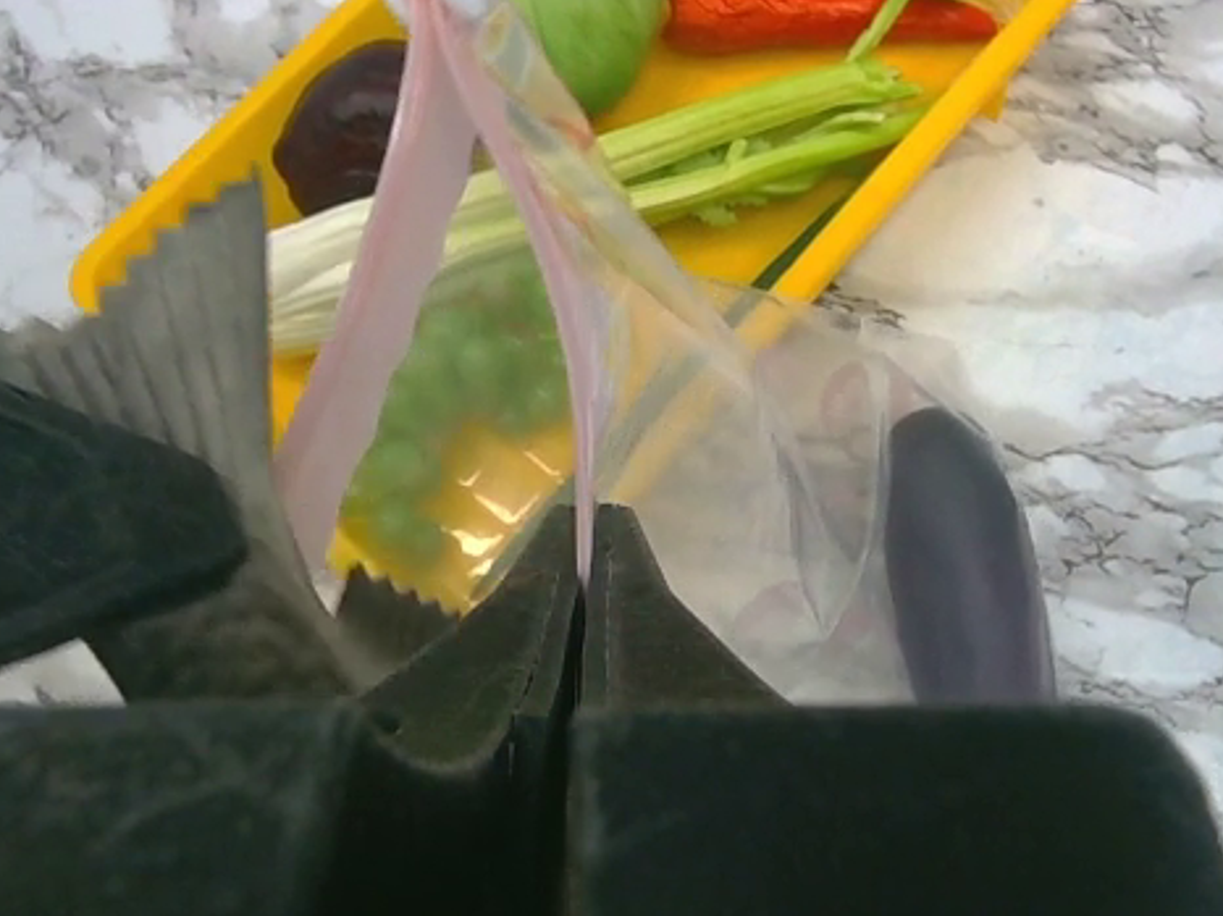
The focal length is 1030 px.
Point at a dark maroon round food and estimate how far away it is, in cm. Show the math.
Location: (329, 153)
Edges: (314, 211), (354, 50)
Apparent size = sqrt((354 - 314)^2 + (211 - 50)^2) = 166 px
Actual size ≈ 6.8 cm
Distance = focal length * actual size / apparent size = 1030 * 6.8 / 166 = 42.2 cm
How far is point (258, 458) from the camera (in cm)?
12.3
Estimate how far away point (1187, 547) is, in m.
0.372
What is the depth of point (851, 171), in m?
0.429
